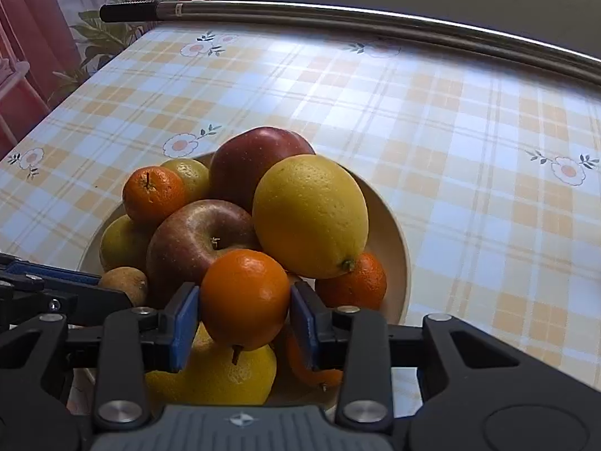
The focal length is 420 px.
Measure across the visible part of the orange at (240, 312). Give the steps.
Physical size ~ 3.3 cm
Opposite edges: (234, 347), (253, 251)
Size in the image = sqrt((253 - 234)**2 + (347 - 251)**2) = 98 px
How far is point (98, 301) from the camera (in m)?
0.164
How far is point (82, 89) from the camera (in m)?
0.470
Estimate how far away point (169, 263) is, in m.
0.196
